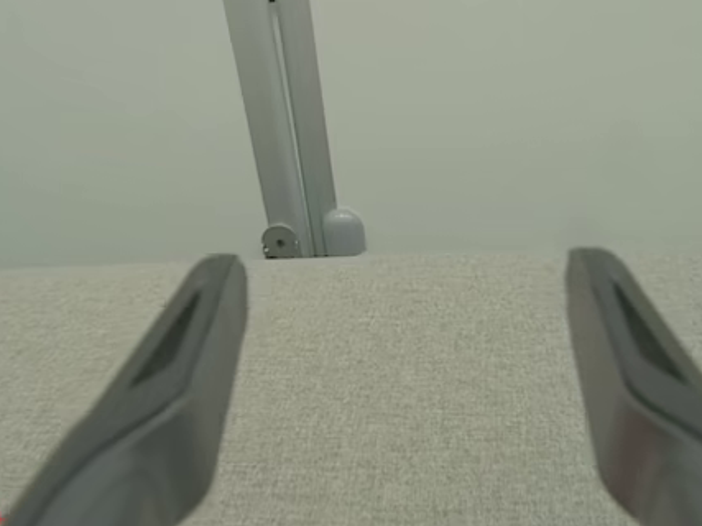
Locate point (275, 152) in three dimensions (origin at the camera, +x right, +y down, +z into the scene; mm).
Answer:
(-69, -103, 751)

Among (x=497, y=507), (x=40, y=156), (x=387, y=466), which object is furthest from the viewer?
(x=40, y=156)

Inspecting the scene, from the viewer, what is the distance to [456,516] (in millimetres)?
275

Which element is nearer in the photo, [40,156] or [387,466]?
[387,466]

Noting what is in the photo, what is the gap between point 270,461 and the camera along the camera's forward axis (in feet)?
1.007

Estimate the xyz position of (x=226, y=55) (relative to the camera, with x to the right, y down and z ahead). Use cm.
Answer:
(-10.9, -18.2, 70.5)

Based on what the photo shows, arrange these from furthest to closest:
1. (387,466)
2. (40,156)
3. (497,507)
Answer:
(40,156)
(387,466)
(497,507)

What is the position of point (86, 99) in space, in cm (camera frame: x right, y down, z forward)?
(-24.2, -15.0, 74.3)

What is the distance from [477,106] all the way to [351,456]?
1.545 feet

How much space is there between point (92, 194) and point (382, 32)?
324mm

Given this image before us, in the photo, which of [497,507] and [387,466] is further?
[387,466]

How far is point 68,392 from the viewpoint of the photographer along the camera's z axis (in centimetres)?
36.1

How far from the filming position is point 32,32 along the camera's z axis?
0.716 m

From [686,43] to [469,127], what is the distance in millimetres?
195

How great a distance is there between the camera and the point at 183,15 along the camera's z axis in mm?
691

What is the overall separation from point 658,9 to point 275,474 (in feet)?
1.730

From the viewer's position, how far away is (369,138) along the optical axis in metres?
0.742

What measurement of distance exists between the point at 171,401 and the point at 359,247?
2.331ft

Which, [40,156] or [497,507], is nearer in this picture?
[497,507]

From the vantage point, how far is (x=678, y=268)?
0.407 meters

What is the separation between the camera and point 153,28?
0.700 metres

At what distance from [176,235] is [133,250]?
51mm

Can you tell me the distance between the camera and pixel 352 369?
13.92 inches
